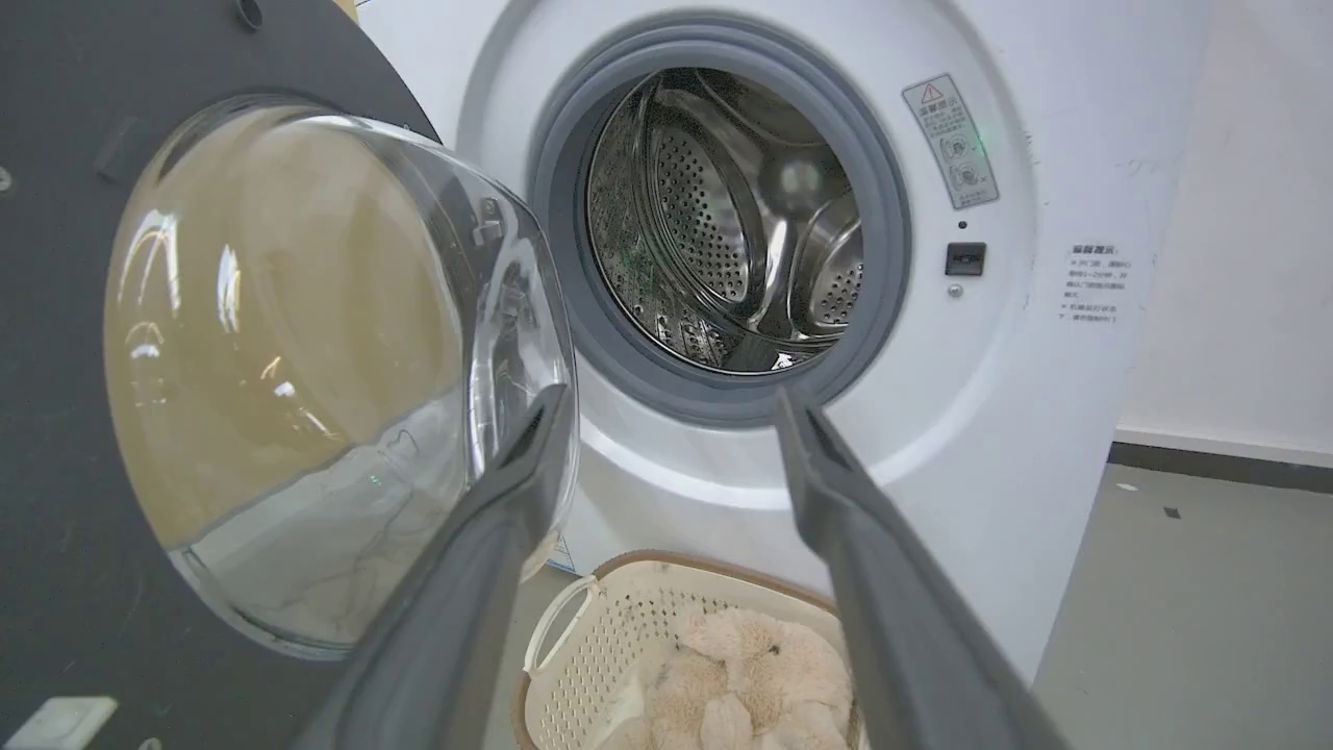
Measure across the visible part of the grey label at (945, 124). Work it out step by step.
True size ≈ 8.3 cm
Opposite edges: (925, 81), (981, 203)
Apparent size = √((981 - 925)² + (203 - 81)²) = 134 px
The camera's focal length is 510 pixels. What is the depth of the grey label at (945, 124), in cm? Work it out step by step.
Depth = focal length · true size / apparent size = 510 · 8.3 / 134 = 31.6 cm
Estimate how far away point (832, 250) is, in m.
0.767
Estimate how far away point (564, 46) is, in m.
0.412
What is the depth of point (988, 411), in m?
0.360
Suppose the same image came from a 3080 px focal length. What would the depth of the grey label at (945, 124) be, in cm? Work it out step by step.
Depth = focal length · true size / apparent size = 3080 · 8.3 / 134 = 190.8 cm
